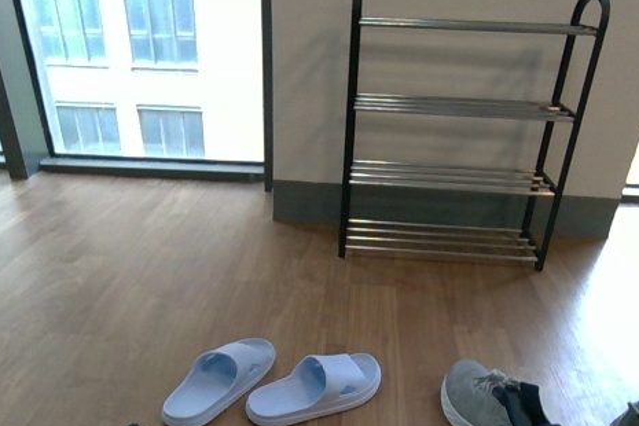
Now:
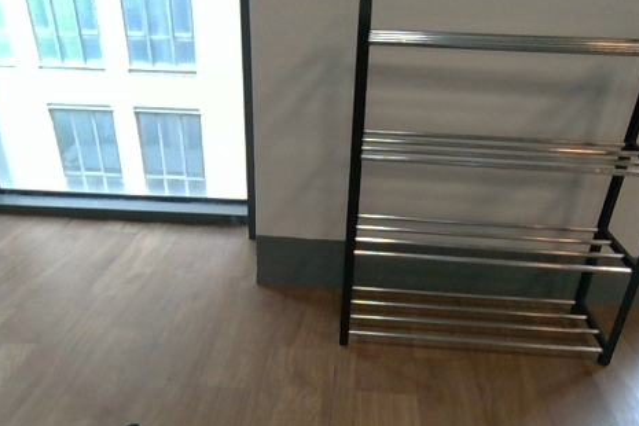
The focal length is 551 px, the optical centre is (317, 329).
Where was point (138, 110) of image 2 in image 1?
[141, 109]
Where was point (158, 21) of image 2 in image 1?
[160, 21]
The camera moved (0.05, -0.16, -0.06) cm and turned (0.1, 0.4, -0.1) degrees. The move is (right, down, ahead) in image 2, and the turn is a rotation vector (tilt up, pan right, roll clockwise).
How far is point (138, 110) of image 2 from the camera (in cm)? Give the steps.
Match in image 1: (141, 109)
Lens distortion: small
Without the rotation = (141, 109) rotated by (-0.1, -0.4, 0.1) degrees = (137, 109)
Shift in x = 137 - 138 = -1 px, too small to triangulate
Depth by eye: about 170.1 cm
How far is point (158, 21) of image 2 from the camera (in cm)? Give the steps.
Match in image 1: (160, 21)
Lens distortion: small
Without the rotation = (160, 21) rotated by (-0.1, -0.4, 0.1) degrees = (157, 21)
Shift in x = 157 - 158 = -1 px, too small to triangulate
Depth by eye: about 155.8 cm
